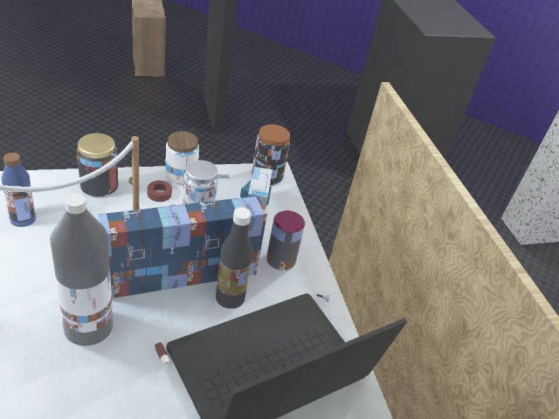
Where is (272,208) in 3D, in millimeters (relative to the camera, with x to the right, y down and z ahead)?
(-16, -3, 1418)

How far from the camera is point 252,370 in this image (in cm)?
105.6

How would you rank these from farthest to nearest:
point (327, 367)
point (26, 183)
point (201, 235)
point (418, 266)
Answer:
point (418, 266), point (26, 183), point (201, 235), point (327, 367)

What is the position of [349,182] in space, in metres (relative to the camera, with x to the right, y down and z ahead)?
(0.343, -0.134, 2.862)

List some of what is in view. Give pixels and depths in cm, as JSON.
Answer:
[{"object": "bottle", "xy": [82, 273], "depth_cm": 93.3}, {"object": "jar", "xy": [272, 151], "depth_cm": 140.5}, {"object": "laptop", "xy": [269, 351], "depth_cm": 109.1}]

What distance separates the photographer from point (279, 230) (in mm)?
1193

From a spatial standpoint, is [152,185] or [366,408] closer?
[366,408]

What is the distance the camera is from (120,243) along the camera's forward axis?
1.056 meters

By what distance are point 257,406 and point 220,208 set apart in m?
0.388

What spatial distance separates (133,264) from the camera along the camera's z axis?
43.32 inches

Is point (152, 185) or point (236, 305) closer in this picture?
point (236, 305)

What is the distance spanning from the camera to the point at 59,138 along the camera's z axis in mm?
2781

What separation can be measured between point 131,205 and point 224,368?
1.597 feet

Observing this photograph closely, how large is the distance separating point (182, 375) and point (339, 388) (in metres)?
0.283

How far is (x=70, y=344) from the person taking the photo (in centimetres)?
105.4

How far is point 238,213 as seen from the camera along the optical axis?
1.038m

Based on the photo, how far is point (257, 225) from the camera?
1.145 meters

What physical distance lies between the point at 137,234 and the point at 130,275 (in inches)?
4.23
